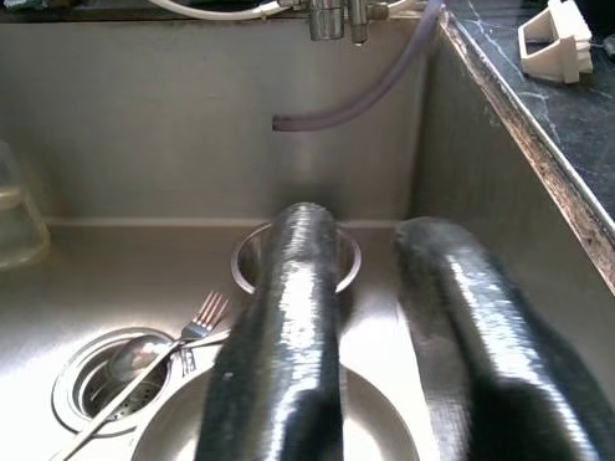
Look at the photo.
Looking at this photo, what's the depth of the small bowl at pixel column 246, row 260 in centimeters?
About 47.7 cm.

From the camera's point of view, which is nearer: the point at column 92, row 11 or the point at column 502, row 280?
The point at column 502, row 280 is in front.

In terms of distance from the camera, does the point at column 66, row 96 exceed the point at column 185, row 419? Reply YES or NO.
YES

Estimate the camera's range to the point at column 177, row 142. [centimeters]
It's about 50.2 cm away.

Please tell me the depth of the point at column 100, row 50 as seen from the camera. [centimeters]
Estimated at 45.2 cm.

How far off is the small bowl at pixel column 246, row 260 from the point at column 177, row 142 in centimeters?
I get 14.1 cm.

Less than 30 cm between the lens and the point at column 408, row 90? Reply YES or NO.
NO

